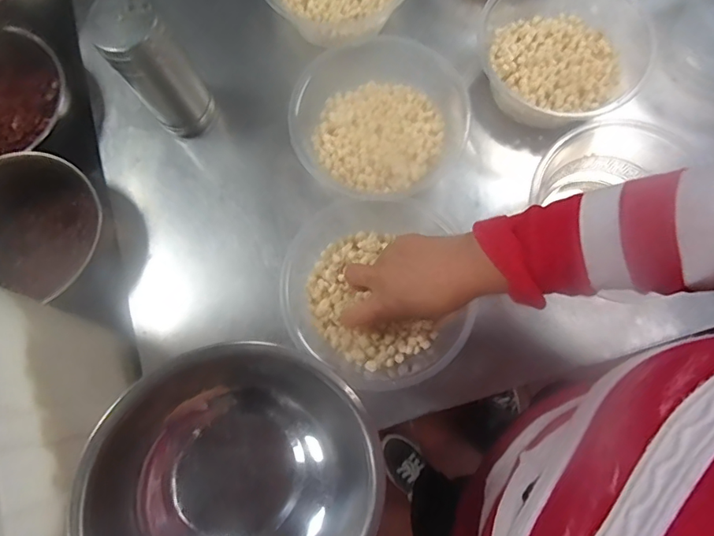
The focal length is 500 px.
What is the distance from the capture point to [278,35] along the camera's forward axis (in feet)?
1.923

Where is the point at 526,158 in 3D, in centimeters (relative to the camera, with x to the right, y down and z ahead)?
(19.0, -12.3, 55.8)

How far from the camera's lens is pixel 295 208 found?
1.714ft

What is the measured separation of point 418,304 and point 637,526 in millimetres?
212

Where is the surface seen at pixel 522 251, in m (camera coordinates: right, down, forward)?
(0.116, -0.011, 0.348)

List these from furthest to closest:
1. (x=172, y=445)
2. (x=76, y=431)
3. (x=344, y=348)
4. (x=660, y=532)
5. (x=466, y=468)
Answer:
(x=466, y=468)
(x=344, y=348)
(x=76, y=431)
(x=172, y=445)
(x=660, y=532)

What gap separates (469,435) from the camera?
1.233 meters

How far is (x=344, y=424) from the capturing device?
0.990 feet

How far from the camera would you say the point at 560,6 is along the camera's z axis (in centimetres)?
58.2

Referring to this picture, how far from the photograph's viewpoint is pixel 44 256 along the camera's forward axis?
54.6 centimetres

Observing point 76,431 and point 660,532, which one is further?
point 76,431

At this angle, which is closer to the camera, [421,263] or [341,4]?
[421,263]

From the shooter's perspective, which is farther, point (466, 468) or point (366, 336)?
point (466, 468)

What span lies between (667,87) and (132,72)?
0.551 metres

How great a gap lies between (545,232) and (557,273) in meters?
0.030

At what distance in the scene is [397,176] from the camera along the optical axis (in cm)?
49.3

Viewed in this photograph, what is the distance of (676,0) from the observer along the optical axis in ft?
1.858

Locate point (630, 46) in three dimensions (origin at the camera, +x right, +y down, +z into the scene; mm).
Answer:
(299, -242, 546)

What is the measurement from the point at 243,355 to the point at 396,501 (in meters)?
1.068

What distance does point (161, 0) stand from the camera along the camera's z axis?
615mm

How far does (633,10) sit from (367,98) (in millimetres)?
321

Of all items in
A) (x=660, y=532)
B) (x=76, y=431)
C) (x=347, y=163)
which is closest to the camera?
(x=660, y=532)

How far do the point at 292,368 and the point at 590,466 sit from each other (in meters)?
0.164
